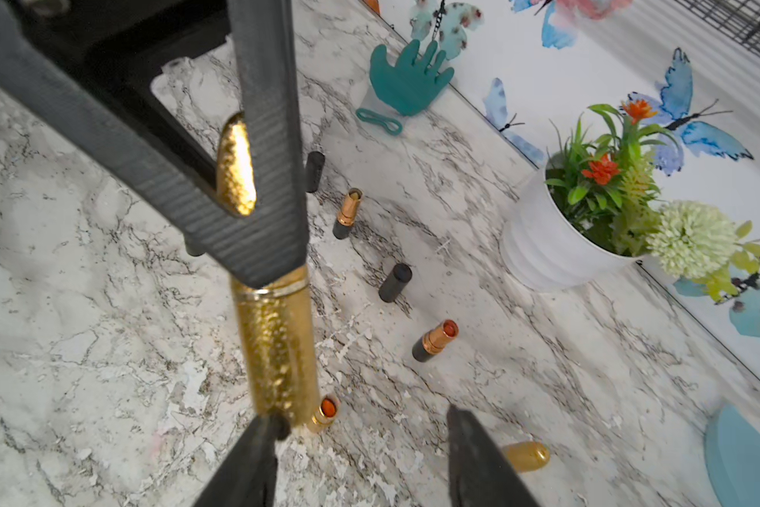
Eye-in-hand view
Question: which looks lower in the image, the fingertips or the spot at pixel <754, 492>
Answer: the spot at pixel <754, 492>

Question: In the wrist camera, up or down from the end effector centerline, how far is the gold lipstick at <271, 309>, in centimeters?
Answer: up 3.0 cm

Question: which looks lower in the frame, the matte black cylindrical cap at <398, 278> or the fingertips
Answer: the fingertips

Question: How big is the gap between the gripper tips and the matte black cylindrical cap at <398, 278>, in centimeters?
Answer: about 27.6 cm

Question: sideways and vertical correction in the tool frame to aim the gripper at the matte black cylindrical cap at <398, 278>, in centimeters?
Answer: right 4.1 cm, down 12.5 cm

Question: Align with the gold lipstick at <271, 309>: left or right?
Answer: left

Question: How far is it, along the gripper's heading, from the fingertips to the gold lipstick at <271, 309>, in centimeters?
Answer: about 0.8 cm

